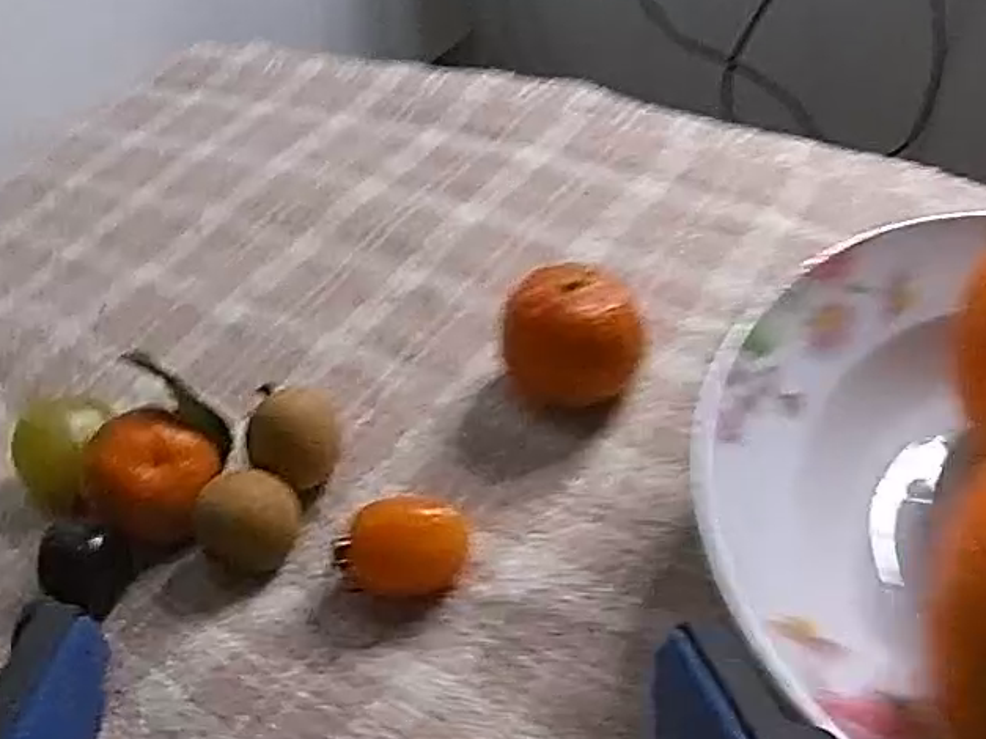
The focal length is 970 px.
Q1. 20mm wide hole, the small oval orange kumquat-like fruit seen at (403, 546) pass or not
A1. No.

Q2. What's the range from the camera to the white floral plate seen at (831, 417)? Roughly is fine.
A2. About 213mm.

